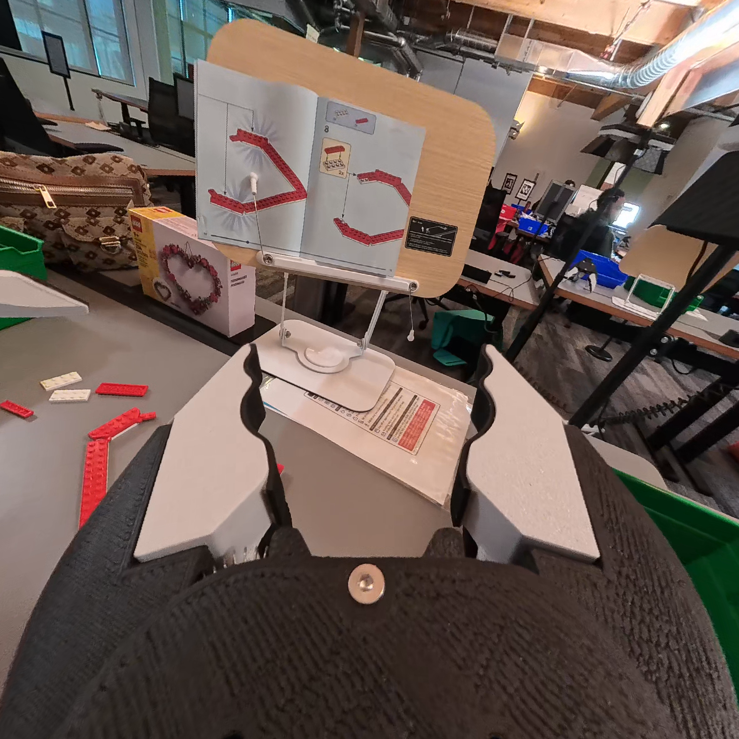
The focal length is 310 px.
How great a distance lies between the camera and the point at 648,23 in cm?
411.4

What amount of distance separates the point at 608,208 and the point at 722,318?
125.5 cm

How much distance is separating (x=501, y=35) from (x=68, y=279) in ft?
23.689

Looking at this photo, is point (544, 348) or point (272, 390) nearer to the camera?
point (272, 390)

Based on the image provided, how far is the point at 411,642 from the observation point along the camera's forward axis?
0.144 feet

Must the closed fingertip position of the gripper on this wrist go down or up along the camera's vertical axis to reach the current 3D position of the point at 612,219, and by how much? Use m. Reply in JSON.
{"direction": "up", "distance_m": 1.396}

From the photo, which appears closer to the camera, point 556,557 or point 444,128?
point 556,557

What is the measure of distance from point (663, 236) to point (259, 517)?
1.815 m

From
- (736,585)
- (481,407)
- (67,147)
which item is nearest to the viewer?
(481,407)

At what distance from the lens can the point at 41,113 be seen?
2343mm

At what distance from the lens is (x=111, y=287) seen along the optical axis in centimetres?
53.5

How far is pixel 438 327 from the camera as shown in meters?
2.230

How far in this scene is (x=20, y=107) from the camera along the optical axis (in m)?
1.536

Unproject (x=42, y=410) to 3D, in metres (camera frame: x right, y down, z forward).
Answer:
(-0.349, 0.043, 0.331)

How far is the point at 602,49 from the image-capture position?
15.214 ft

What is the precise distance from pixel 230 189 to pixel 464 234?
301 millimetres

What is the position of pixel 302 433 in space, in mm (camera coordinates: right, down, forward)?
(-85, 80, 391)

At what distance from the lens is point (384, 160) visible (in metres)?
0.365

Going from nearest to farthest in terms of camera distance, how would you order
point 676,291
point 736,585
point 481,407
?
point 481,407 < point 736,585 < point 676,291

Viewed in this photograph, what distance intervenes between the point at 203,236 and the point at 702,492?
2606 millimetres

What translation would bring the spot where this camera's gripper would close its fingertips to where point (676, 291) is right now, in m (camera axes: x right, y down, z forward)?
(1.365, -0.334, 1.224)

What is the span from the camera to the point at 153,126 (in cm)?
327.1

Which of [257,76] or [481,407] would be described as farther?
[257,76]

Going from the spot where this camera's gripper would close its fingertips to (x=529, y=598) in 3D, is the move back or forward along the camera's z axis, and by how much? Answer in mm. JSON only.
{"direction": "back", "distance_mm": 105}

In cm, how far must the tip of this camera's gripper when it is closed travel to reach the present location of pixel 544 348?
309.5

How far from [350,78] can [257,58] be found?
0.097 m

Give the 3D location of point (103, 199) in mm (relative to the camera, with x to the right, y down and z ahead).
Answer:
(-453, -288, 527)
